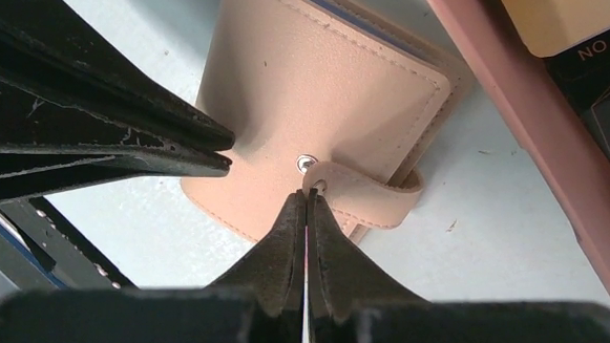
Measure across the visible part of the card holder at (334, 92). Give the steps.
Physical span ≈ 7.6 cm
Opposite edges: (204, 72), (414, 168)
Span in the image = √((414 - 204)² + (168 - 72)²) = 231 px
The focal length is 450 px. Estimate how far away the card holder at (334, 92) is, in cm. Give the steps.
Distance = focal length · physical span / span in the image = 450 · 7.6 / 231 = 14.8 cm
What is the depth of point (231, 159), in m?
0.153
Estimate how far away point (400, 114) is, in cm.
13.2
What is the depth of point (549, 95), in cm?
10.7
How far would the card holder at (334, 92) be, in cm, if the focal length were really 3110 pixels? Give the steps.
Distance = focal length · physical span / span in the image = 3110 · 7.6 / 231 = 102.3 cm
